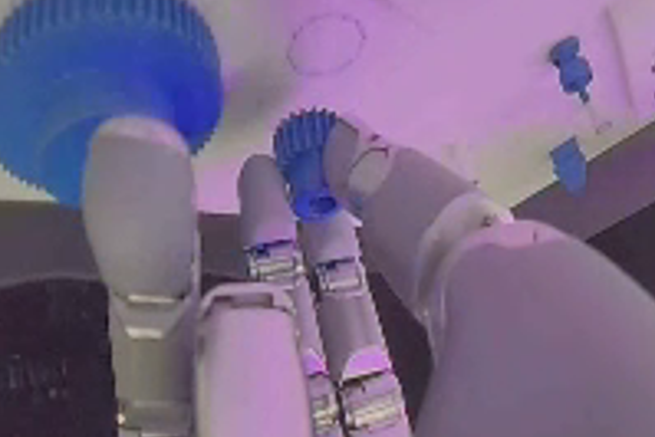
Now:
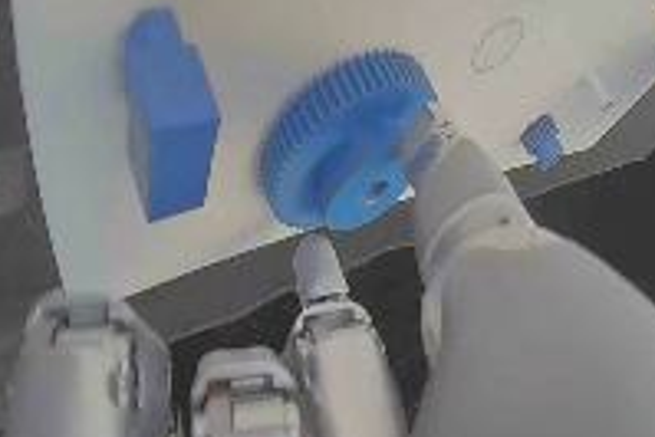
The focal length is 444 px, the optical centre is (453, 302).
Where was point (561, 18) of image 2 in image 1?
[415, 45]
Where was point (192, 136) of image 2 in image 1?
moved
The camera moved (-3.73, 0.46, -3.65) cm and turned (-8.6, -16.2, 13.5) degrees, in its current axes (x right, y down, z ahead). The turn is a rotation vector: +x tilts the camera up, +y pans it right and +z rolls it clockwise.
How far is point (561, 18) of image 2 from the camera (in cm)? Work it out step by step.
Match in image 1: (415, 45)
Lens distortion: too large to triangulate
Depth: about 16.5 cm
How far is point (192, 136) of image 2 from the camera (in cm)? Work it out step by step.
Match in image 1: it moved, so can't triangulate
Depth: about 6.5 cm
